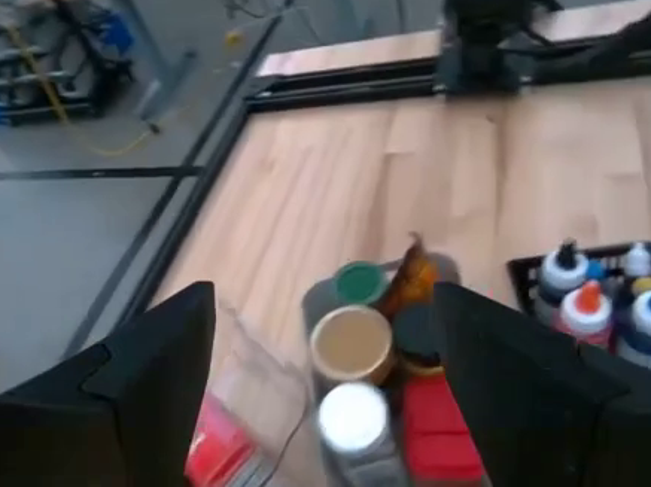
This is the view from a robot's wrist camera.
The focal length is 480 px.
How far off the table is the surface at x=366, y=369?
11.7 cm.
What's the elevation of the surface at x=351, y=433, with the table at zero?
11.3 cm.
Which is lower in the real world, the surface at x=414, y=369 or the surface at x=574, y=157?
The surface at x=574, y=157.
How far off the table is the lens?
42.9 cm.
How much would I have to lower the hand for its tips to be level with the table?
33.7 cm.
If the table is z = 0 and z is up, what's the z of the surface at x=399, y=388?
8.9 cm.
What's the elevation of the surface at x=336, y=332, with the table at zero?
11.8 cm.
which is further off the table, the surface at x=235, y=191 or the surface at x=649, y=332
The surface at x=649, y=332.
